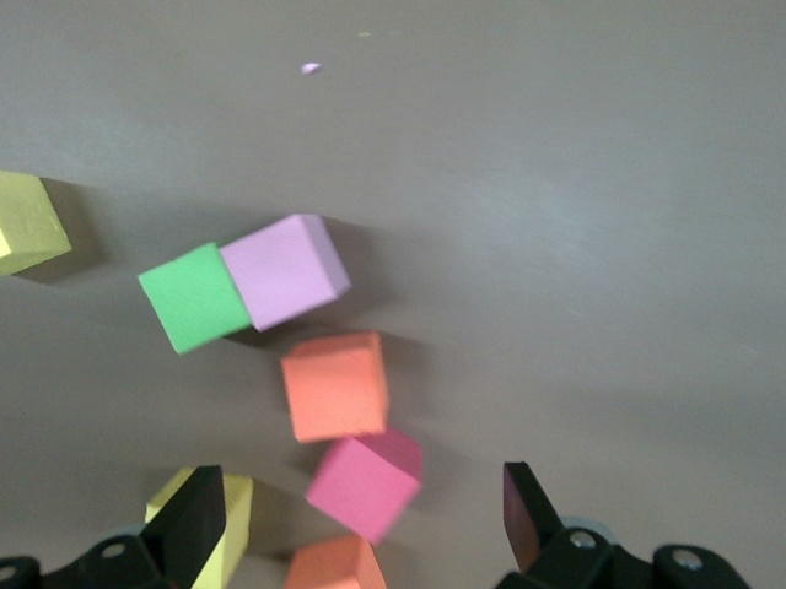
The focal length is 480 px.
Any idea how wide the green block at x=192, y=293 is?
5.9 centimeters
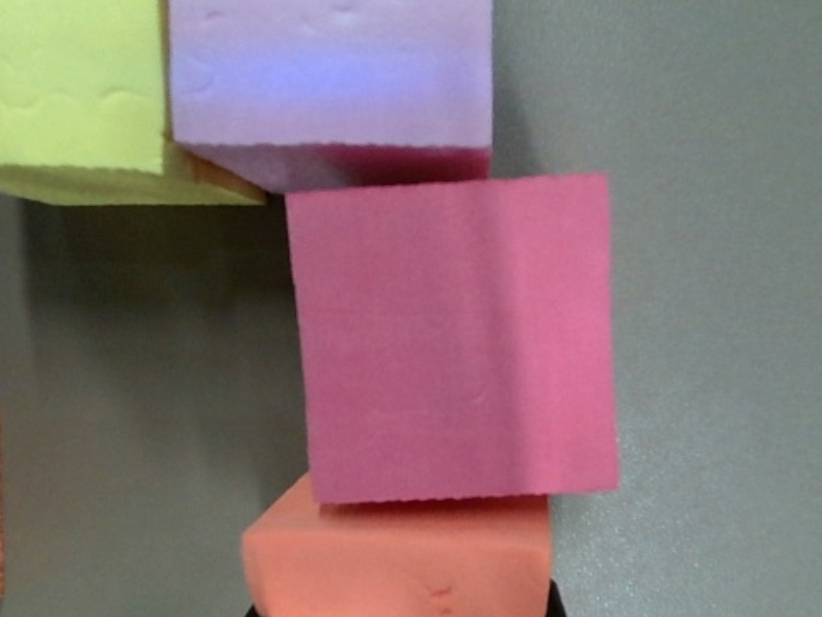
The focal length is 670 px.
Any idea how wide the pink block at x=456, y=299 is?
5.8 centimeters
